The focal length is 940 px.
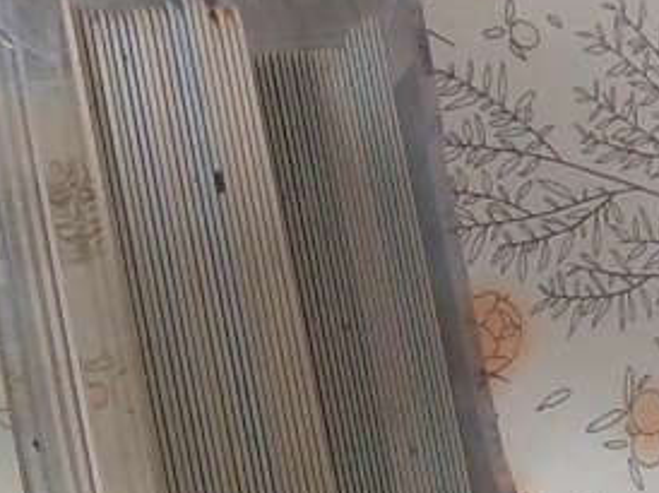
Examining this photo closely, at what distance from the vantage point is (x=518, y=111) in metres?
0.195

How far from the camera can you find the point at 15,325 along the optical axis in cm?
15.9

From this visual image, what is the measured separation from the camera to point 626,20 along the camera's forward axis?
208 mm

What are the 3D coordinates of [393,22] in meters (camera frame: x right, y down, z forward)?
(0.013, -0.044, 0.185)

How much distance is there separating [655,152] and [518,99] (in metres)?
0.037

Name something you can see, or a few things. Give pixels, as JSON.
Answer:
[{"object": "credit cards", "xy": [229, 385]}]

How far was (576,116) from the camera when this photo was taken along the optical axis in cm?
20.0

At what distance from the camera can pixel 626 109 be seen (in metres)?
0.205

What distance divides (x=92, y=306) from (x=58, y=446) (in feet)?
0.077

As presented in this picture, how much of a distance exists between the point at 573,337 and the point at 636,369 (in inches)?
0.68

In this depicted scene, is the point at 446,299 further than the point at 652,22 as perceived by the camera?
No

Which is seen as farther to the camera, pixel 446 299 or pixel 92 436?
pixel 446 299

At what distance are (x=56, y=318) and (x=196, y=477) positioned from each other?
0.210ft

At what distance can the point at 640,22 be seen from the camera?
209 millimetres

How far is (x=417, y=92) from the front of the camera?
18.5 centimetres

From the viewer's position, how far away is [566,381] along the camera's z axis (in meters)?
0.192

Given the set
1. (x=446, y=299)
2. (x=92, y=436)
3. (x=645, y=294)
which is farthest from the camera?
(x=645, y=294)

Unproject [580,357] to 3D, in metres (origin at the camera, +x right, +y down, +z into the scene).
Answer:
(0.053, 0.023, 0.194)
